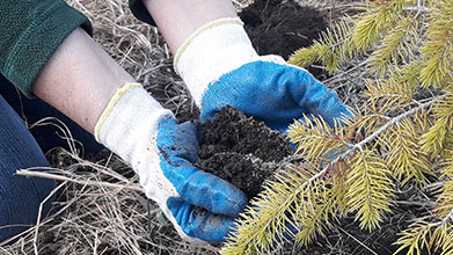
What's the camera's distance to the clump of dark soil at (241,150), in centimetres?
106.4 centimetres.
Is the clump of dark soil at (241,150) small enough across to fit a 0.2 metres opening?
Yes.
